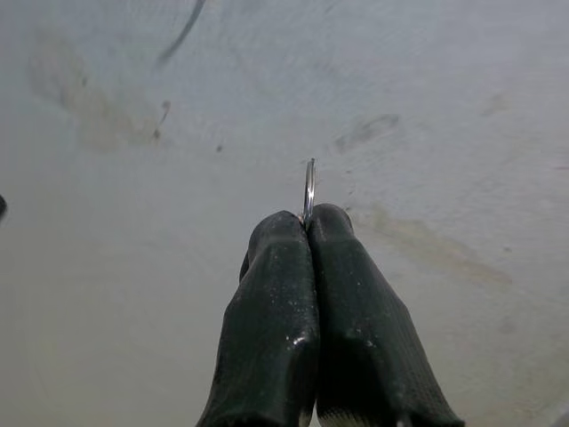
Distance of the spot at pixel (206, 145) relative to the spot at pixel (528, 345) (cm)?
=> 34.5 centimeters.
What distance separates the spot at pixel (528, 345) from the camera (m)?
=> 0.334 meters.
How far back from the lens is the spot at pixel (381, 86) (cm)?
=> 25.8 centimeters.
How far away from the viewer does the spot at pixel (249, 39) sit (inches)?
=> 10.0 inches.
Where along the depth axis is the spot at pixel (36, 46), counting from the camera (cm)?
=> 28.2 centimeters.
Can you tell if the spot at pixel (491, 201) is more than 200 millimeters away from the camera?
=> Yes.
